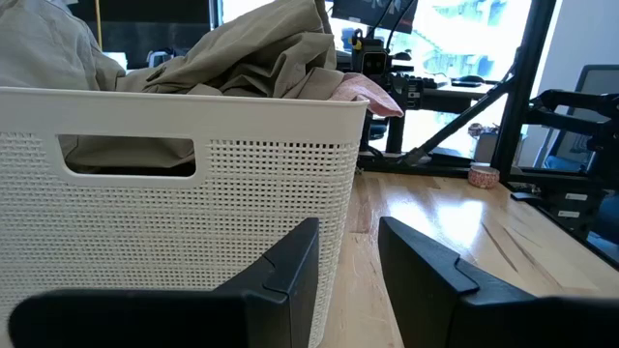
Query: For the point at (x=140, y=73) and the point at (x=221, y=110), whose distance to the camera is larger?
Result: the point at (x=140, y=73)
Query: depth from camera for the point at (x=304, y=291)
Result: approx. 72 mm
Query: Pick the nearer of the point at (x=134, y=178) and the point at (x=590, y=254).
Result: the point at (x=134, y=178)
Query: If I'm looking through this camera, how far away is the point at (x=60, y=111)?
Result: approx. 177 mm
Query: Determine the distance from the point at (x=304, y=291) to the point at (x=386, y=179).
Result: approx. 799 mm
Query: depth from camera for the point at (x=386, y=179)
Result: approx. 845 mm
